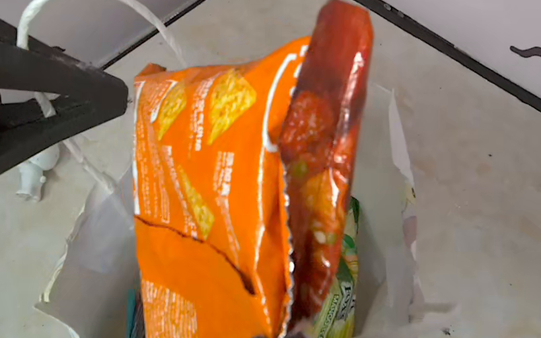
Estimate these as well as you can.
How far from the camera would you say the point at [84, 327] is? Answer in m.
0.250
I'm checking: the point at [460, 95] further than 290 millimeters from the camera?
yes
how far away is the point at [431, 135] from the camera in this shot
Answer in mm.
554
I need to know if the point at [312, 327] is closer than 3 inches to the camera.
no
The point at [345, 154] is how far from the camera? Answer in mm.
90
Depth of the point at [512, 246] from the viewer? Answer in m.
0.483
